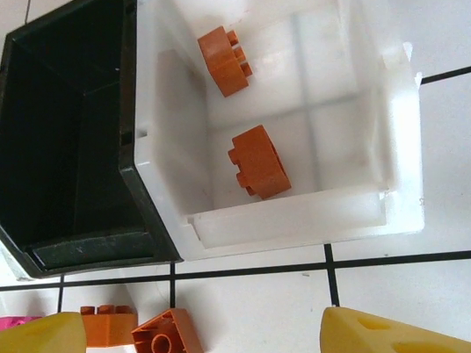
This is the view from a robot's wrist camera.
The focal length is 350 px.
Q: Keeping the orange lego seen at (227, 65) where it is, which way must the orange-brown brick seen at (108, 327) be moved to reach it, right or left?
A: right
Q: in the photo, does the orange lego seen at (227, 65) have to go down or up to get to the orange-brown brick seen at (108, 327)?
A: down
